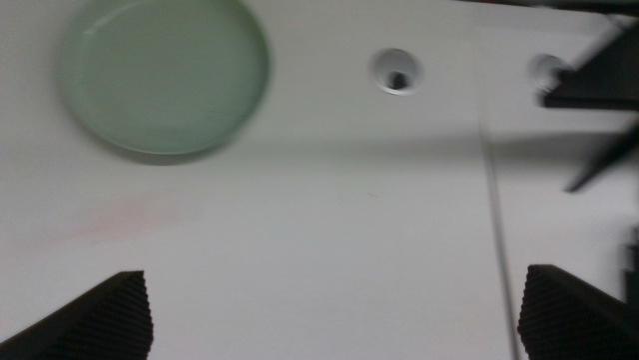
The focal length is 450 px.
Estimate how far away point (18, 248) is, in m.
0.360
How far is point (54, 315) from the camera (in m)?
0.093
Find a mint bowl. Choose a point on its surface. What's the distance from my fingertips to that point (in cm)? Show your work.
Where the fingertips would meet: pixel (340, 304), depth ≈ 11.9 cm
Mint bowl: pixel (164, 74), depth ≈ 42.7 cm
Ahead = object depth − fingertip depth = 42.7 − 11.9 = 30.8 cm
Right of the fingertips ≈ -14.8 cm
Down from the fingertips ≈ -13.4 cm
Straight-line distance = √(ahead² + right² + down²) = √(30.8² + (-14.8)² + (-13.4)²) = 36.7 cm
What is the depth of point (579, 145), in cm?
50.5
